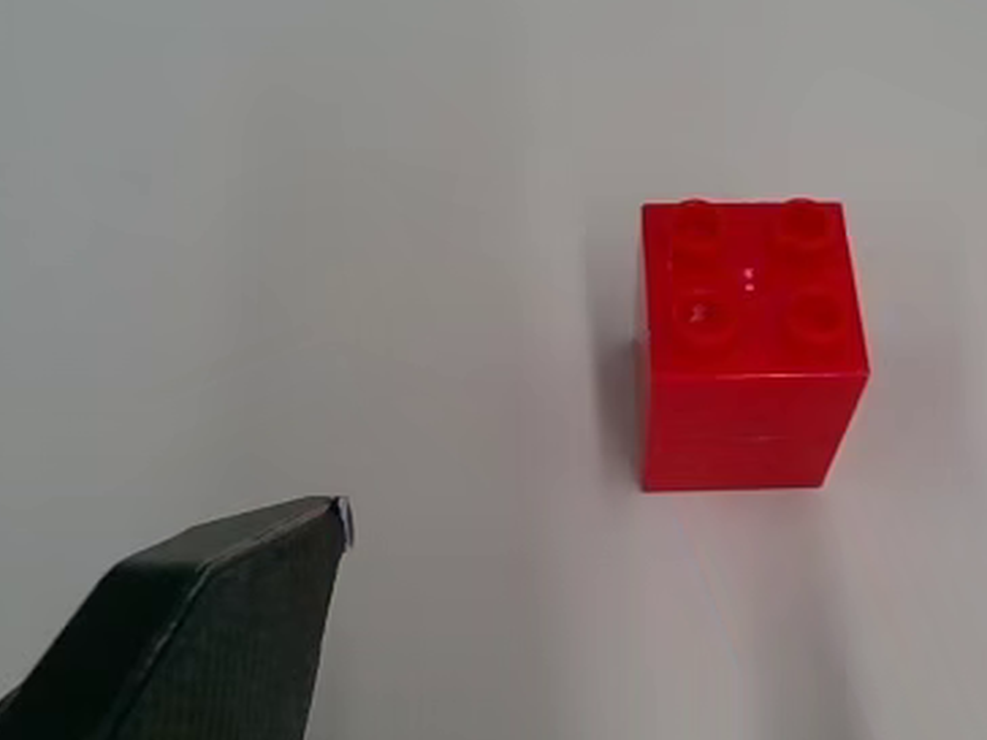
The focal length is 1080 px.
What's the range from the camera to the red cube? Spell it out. Six inches
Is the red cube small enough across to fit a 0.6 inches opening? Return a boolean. False
